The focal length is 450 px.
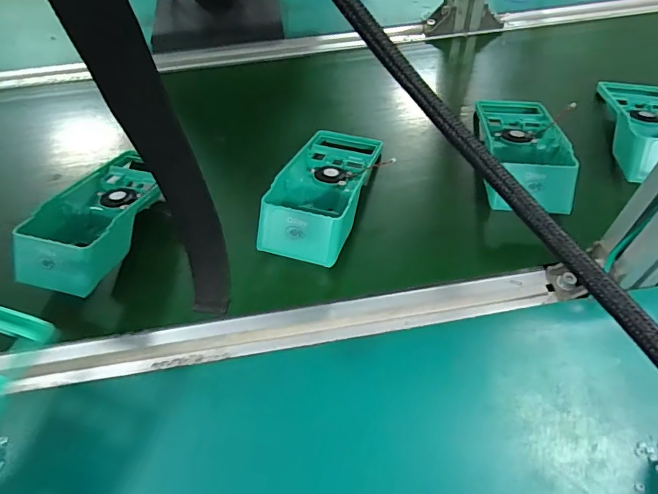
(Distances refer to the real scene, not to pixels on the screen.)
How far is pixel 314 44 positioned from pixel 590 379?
0.56 m

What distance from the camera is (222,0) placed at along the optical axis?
68.8 cm

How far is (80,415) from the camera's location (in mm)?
363

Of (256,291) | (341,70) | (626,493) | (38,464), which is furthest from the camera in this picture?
(341,70)

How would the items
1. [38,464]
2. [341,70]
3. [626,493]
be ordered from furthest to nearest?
[341,70] > [38,464] > [626,493]

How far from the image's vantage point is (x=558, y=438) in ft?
1.08

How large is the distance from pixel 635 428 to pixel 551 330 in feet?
0.29

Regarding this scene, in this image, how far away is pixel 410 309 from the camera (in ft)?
1.31

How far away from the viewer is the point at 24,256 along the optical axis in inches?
15.98

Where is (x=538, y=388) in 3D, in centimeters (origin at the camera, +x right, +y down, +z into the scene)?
(16.5, 11.1, 35.1)

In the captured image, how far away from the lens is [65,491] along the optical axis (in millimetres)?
335

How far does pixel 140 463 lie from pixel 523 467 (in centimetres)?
28.0

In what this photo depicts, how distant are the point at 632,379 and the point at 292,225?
30.4 cm

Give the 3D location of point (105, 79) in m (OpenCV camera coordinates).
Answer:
(-0.089, -0.067, 0.181)

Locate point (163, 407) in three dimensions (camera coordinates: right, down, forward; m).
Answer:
(-0.131, 0.128, 0.367)

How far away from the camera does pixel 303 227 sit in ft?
1.32

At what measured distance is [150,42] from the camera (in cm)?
66.7

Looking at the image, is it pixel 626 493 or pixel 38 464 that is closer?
pixel 626 493

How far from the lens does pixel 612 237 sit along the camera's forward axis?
0.37m

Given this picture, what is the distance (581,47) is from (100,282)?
2.186 feet

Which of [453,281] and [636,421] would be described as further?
[453,281]

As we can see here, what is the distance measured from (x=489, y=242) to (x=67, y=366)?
1.288ft

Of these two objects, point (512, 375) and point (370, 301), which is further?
point (370, 301)
